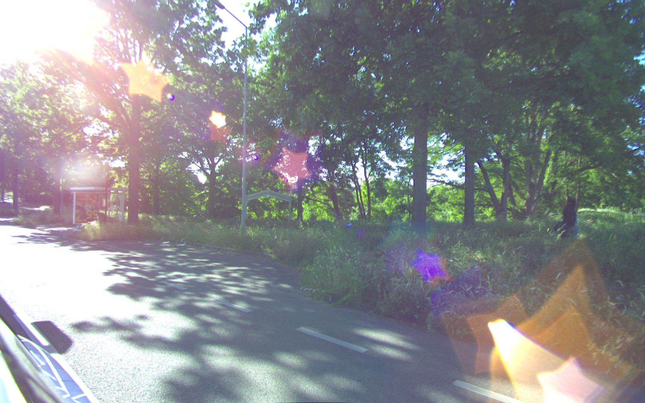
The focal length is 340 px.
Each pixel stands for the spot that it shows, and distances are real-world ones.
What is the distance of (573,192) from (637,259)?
4608 centimetres

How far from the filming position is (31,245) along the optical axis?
41.2ft

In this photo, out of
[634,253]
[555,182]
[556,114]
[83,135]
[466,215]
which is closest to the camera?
[634,253]

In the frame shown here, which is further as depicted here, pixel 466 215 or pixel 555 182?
pixel 555 182

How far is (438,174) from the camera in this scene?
26.6m

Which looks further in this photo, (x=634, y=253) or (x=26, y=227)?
(x=26, y=227)

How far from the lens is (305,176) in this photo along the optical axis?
20150 mm

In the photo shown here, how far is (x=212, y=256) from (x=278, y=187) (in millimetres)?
23538

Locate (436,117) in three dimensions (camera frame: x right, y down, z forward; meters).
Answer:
(2.05, -1.39, 5.77)

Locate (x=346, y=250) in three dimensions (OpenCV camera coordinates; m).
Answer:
(0.54, 0.91, 6.35)

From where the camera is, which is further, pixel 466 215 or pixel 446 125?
pixel 466 215

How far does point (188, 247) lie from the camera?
12398 millimetres

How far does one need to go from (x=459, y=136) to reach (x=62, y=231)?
21472 mm

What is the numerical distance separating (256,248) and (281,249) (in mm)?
1119

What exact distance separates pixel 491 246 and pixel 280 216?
24.8 metres

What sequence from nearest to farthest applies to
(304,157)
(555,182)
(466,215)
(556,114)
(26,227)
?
(556,114) → (466,215) → (304,157) → (26,227) → (555,182)

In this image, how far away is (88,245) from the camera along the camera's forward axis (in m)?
13.2

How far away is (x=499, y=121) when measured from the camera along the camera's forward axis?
279 inches

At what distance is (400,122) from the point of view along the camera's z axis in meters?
6.37

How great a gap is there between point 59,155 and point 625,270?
30268mm

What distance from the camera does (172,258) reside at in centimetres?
997

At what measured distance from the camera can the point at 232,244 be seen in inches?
437

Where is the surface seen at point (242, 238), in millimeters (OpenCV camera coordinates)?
(-2505, 1244, 11169)
